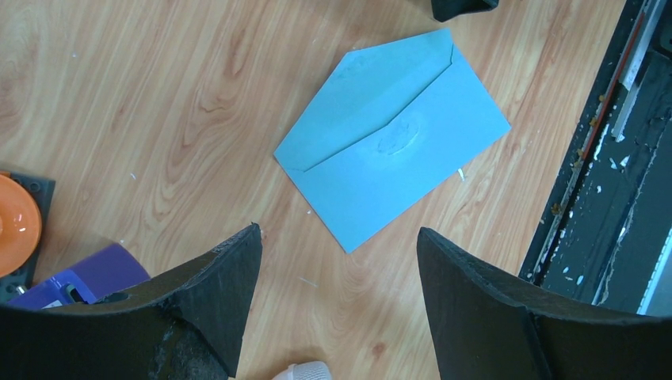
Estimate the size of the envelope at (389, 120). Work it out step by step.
Real size ≈ 22.0 cm
Endpoints: (299, 190), (466, 62)
Size in the image = √((466 − 299)² + (190 − 62)²) = 210 px
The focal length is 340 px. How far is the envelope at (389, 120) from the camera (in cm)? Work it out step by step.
Depth = focal length × real size / size in the image = 340 × 22.0 / 210 = 35.6 cm
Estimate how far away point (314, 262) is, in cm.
35.0
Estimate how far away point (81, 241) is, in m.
0.33
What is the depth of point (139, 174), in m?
0.33
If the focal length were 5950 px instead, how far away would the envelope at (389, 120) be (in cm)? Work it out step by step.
Depth = focal length × real size / size in the image = 5950 × 22.0 / 210 = 623.3 cm
